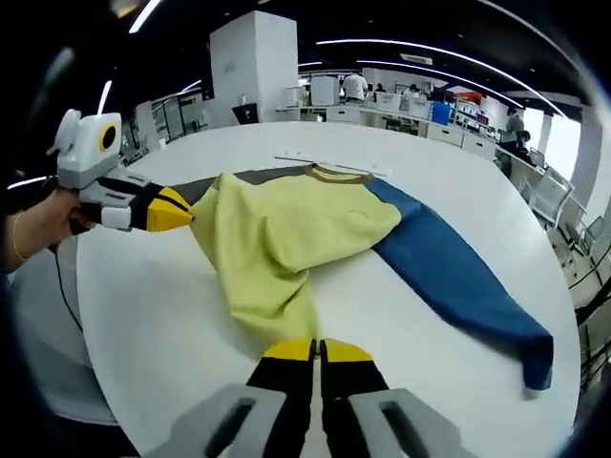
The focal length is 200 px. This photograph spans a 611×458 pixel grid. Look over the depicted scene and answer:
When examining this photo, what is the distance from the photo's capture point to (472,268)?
7.64 inches

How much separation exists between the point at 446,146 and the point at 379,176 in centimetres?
59.9

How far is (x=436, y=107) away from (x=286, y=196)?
232.9 cm

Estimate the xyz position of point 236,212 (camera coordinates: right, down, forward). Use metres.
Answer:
(-0.073, -0.031, 0.176)

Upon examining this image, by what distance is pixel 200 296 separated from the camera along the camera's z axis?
0.610 ft

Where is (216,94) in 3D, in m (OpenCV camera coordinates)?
(-1.561, -2.401, 2.249)

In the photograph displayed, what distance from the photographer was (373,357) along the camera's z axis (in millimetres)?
138

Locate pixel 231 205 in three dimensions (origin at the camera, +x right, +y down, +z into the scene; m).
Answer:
(-0.078, -0.037, 0.175)

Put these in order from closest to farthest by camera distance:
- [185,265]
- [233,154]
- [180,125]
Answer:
[185,265] → [233,154] → [180,125]

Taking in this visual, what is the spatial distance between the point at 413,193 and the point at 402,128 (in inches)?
173.55

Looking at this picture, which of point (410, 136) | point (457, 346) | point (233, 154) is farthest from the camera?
point (410, 136)

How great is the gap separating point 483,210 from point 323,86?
2.36m

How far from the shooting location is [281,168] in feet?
1.40

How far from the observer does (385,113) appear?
171.6 cm

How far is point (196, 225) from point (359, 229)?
0.587ft

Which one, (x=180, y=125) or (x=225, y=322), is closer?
(x=225, y=322)

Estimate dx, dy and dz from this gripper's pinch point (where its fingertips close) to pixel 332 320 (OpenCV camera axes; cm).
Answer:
(0.5, 1.0, 3.9)

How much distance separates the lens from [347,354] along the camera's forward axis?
8.9 cm

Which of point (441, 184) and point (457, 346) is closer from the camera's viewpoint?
point (457, 346)

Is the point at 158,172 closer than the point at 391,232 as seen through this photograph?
No

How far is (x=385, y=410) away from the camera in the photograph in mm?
48

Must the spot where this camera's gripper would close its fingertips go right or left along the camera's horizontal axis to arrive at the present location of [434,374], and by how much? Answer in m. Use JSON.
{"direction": "right", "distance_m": 0.088}

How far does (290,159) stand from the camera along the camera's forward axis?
0.47m

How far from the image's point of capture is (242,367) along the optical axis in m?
0.13

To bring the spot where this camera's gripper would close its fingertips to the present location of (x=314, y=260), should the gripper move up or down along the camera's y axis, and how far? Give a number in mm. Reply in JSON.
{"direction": "up", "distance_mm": 42}

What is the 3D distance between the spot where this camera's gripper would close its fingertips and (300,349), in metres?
0.04

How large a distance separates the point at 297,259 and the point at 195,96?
273.44 inches
